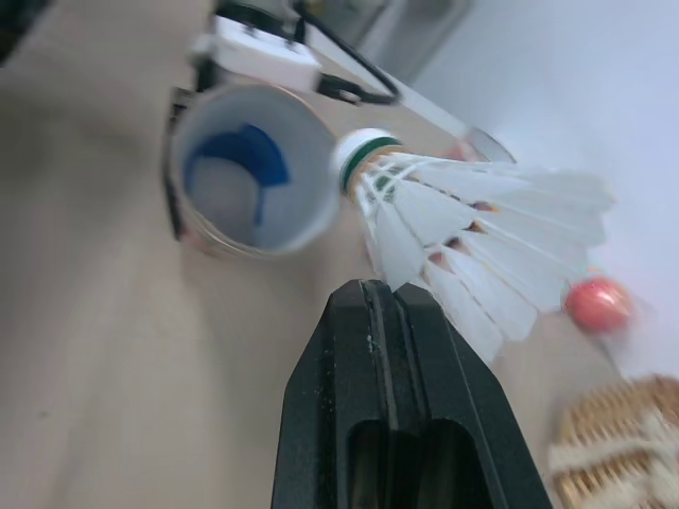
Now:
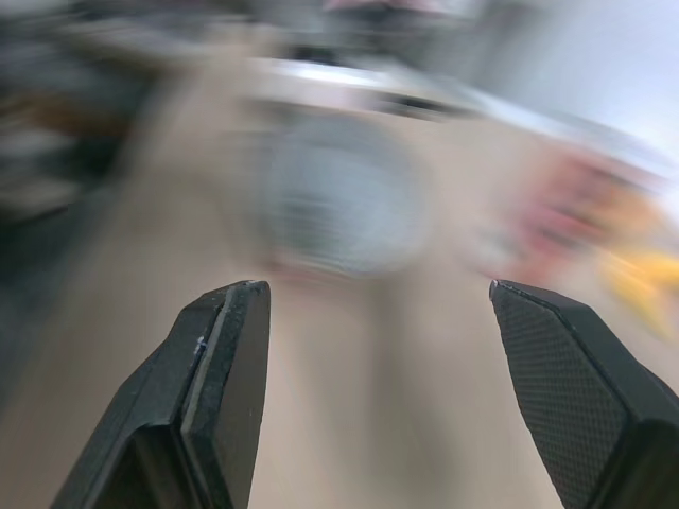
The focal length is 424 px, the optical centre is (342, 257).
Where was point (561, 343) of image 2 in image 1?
on the gripper
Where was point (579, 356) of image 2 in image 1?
on the gripper
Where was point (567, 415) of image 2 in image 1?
on the gripper
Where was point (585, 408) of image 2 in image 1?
on the gripper
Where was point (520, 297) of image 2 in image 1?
on the gripper
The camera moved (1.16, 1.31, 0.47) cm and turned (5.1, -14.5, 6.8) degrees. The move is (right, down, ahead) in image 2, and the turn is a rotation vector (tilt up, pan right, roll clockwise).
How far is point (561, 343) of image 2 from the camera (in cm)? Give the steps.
Match in image 1: it moves with the camera, so can't triangulate
Depth by eye ≈ 7.3 cm
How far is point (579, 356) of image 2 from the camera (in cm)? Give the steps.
Match in image 1: it moves with the camera, so can't triangulate
Depth by eye ≈ 6.7 cm
